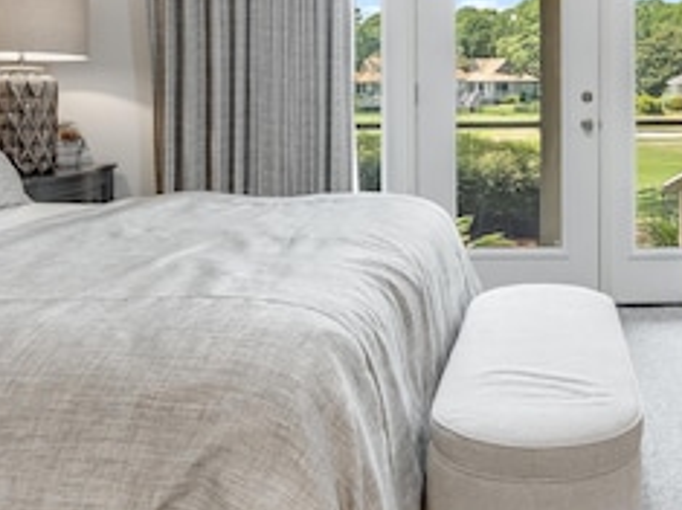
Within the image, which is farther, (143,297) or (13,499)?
(143,297)

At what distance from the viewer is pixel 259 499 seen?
148 cm

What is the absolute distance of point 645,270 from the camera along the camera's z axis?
4.48 meters

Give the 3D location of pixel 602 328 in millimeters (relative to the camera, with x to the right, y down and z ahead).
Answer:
(682, 194, 2327)

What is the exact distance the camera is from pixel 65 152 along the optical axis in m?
4.47

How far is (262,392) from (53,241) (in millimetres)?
1158

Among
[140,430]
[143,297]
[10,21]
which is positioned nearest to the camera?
[140,430]

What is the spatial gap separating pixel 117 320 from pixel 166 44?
3030mm

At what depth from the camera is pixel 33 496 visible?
1526mm

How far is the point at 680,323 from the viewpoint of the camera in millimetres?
4178

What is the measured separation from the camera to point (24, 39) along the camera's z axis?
3.95m

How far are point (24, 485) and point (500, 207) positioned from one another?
3375 mm

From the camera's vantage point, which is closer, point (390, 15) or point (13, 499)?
point (13, 499)

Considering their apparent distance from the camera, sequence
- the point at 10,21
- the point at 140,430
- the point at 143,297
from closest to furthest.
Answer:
1. the point at 140,430
2. the point at 143,297
3. the point at 10,21

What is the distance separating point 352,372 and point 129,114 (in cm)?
336

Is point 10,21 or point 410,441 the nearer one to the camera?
point 410,441

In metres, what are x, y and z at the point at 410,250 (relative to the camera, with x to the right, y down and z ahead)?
(0.19, -0.01, 2.43)

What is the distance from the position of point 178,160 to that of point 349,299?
286 cm

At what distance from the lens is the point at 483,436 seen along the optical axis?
5.95 ft

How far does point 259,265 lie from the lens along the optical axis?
212 centimetres

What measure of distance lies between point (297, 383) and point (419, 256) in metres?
0.97

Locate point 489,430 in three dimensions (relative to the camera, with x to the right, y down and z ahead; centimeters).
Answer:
(30, 34, 182)

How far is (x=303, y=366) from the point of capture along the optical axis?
1.56 metres
